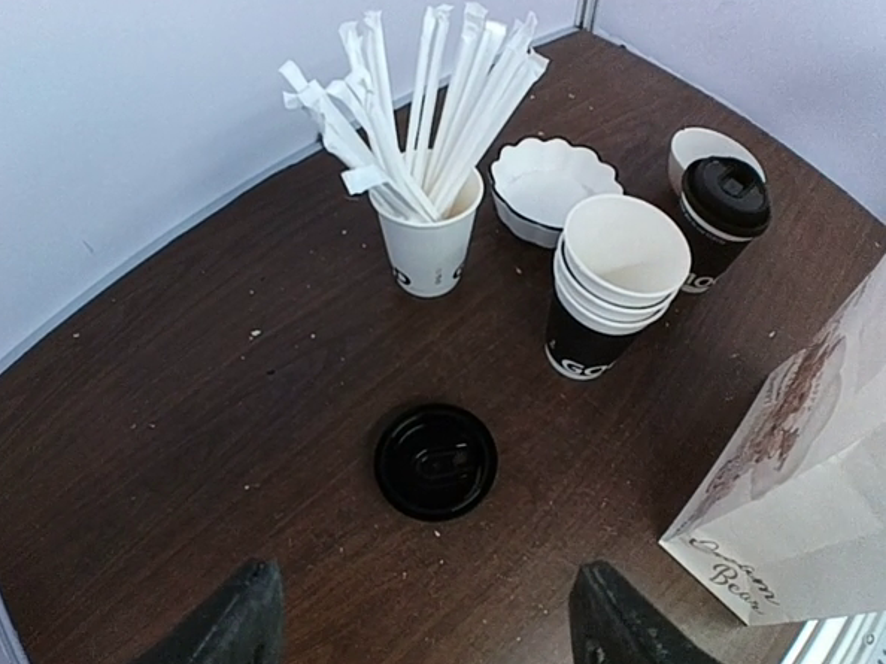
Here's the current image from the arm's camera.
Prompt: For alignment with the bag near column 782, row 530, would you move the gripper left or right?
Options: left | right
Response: right

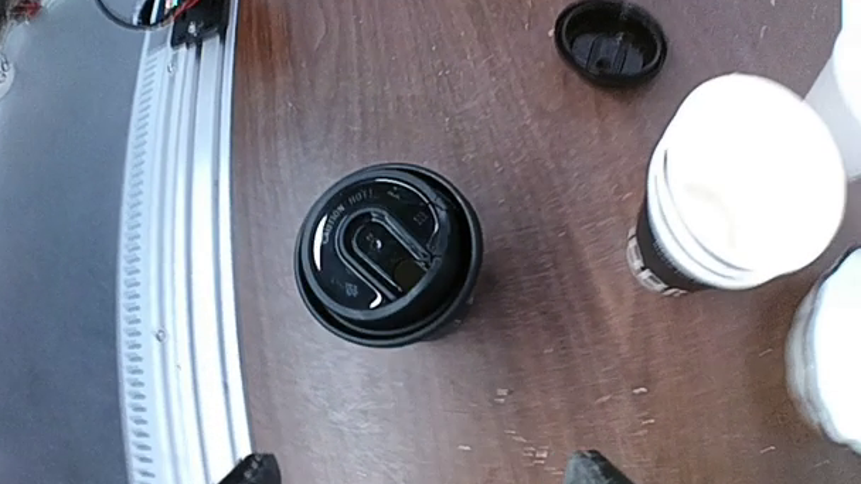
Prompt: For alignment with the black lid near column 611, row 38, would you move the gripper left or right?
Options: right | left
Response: right

